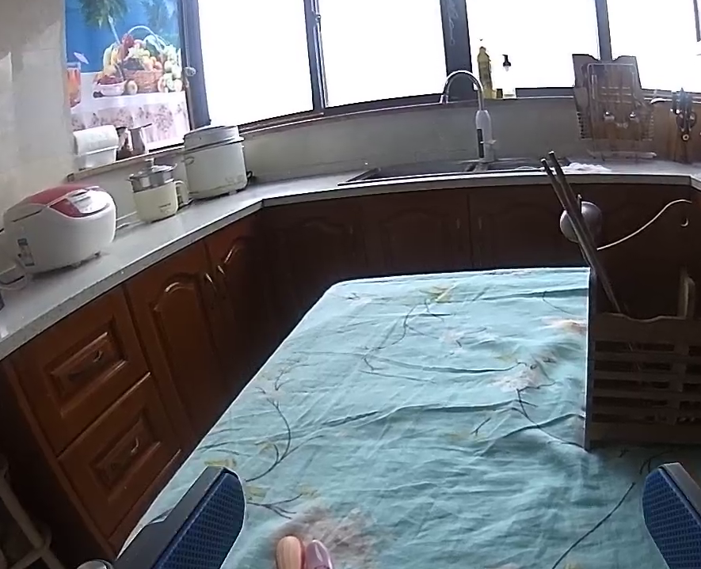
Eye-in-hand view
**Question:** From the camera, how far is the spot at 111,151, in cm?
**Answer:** 164.3cm

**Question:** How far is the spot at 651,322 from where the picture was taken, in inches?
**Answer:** 10.9in

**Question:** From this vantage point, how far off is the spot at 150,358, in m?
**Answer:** 1.122m

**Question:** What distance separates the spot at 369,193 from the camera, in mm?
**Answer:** 1526mm

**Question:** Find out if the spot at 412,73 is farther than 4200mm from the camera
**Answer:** Nope

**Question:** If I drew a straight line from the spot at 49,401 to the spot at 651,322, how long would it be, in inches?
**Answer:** 38.7in

